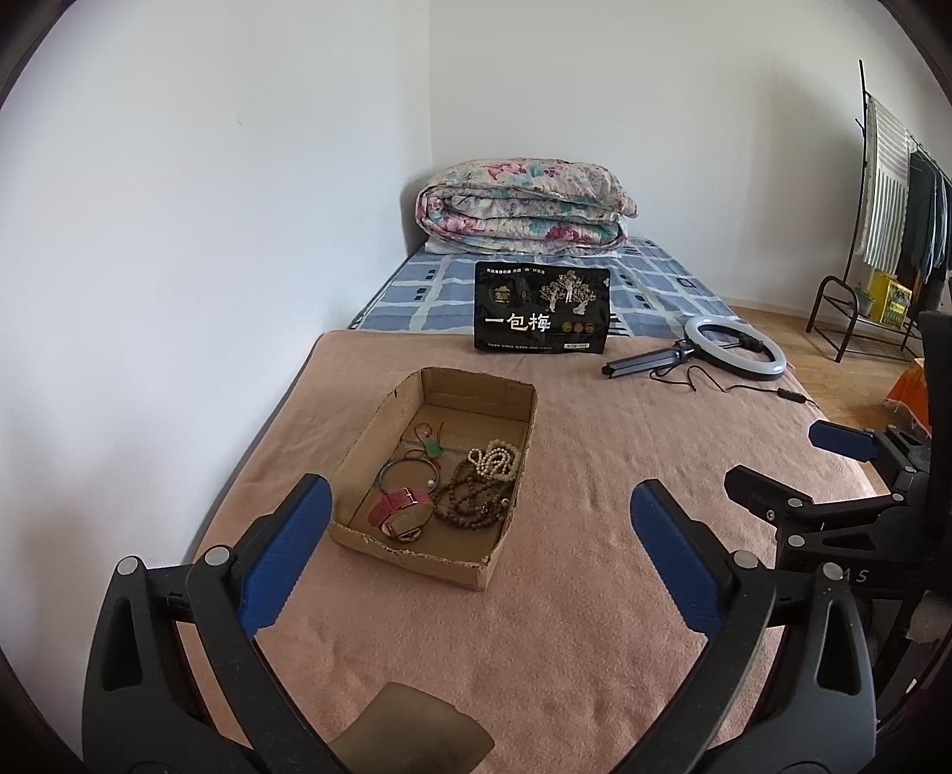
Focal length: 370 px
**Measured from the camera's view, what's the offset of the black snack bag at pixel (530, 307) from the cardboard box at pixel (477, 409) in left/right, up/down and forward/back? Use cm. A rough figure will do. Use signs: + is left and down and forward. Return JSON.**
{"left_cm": -9, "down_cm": -16, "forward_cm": 11}

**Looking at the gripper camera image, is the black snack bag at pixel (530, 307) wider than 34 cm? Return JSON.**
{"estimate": false}

